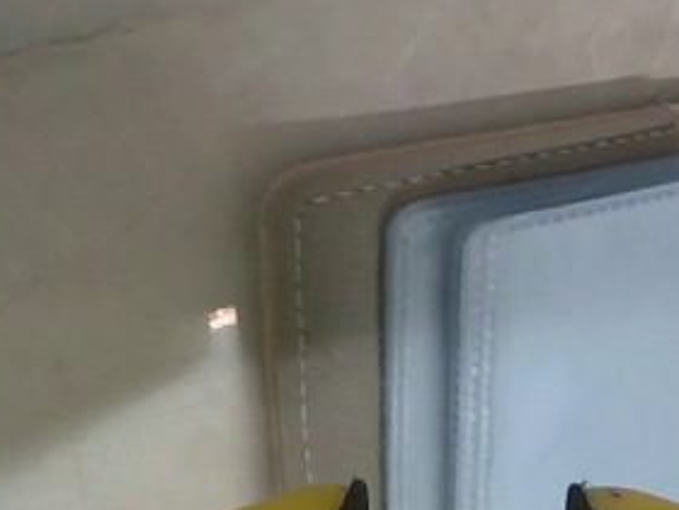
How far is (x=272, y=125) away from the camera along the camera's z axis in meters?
0.107

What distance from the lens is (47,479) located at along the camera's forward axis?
0.112 meters

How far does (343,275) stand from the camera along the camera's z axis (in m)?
0.117

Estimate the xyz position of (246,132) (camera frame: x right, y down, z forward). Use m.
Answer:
(-0.010, -0.014, 0.106)

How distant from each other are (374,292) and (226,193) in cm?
2.4

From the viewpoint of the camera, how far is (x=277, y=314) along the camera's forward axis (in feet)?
0.378

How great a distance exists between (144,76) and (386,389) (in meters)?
0.051

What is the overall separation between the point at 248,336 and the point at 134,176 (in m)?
0.024

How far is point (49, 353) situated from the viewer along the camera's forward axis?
0.349ft

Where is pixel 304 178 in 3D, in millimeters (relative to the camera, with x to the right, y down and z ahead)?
(-4, -9, 110)

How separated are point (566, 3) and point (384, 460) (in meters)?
0.064

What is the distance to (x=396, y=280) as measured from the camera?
11.7 centimetres

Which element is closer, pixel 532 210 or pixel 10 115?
pixel 10 115

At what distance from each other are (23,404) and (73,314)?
0.011 meters

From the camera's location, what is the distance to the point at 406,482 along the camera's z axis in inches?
5.13

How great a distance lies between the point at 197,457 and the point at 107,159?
0.039 metres

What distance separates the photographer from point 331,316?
119 mm

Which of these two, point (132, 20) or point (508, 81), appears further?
point (508, 81)

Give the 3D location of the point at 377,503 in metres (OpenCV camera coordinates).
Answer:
(0.006, 0.034, 0.134)

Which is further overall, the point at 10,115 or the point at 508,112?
the point at 508,112

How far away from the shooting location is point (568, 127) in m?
0.123
